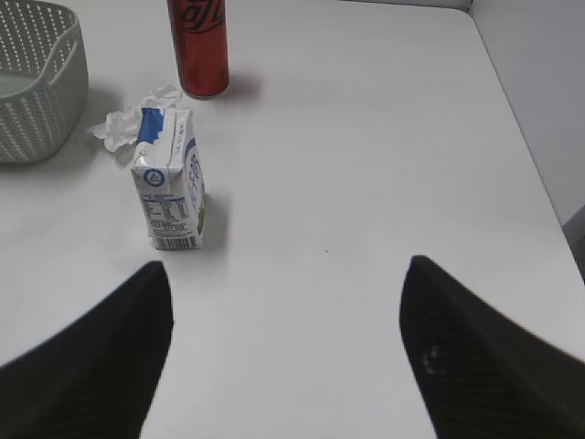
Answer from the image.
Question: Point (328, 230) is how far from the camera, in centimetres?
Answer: 40.2 cm

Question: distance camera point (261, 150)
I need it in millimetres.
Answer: 457 mm

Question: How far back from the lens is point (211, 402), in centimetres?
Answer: 30.8 cm

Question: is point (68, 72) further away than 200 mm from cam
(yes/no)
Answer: yes

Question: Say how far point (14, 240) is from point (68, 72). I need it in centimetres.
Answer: 15.1 cm

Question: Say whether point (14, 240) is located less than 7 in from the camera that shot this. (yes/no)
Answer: no

